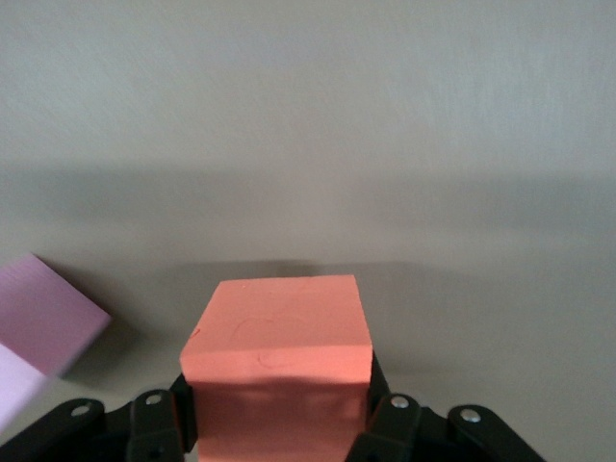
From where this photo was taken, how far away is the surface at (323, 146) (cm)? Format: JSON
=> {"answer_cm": 20.0}
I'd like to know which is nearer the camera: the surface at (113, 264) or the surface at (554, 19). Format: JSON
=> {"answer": "surface at (554, 19)"}
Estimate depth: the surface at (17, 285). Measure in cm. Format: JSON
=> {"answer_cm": 20.0}
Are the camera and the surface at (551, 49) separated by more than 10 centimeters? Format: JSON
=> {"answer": true}
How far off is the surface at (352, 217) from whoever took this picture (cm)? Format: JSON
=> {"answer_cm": 21.0}
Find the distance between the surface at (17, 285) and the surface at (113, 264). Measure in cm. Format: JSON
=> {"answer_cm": 4.7}
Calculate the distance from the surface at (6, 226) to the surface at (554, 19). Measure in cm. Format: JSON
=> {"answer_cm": 31.6}
